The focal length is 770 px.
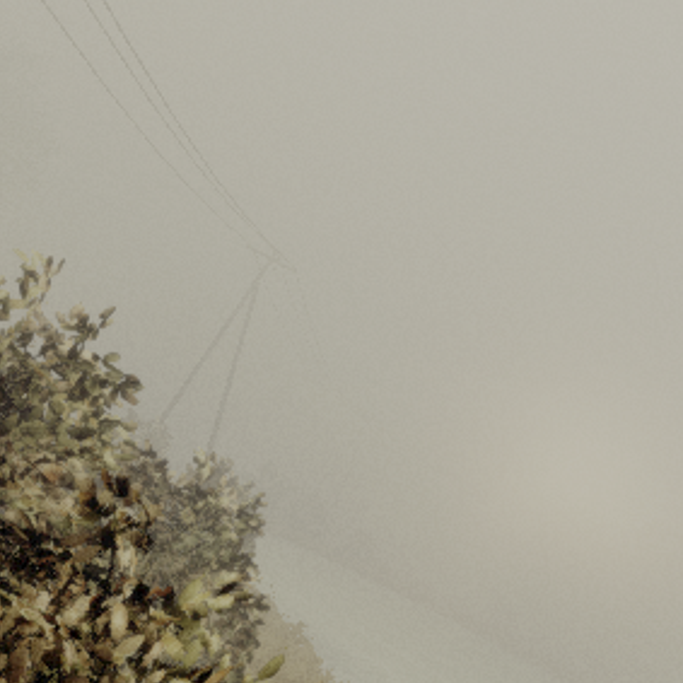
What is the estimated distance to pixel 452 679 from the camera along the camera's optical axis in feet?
104

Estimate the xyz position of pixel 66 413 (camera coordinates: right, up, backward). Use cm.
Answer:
(-213, -52, -673)

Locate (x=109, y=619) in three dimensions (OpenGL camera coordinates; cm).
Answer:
(-82, -100, -319)

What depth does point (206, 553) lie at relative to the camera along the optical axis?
899 cm

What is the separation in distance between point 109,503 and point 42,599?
1.87ft

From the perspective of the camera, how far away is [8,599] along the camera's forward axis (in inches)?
109
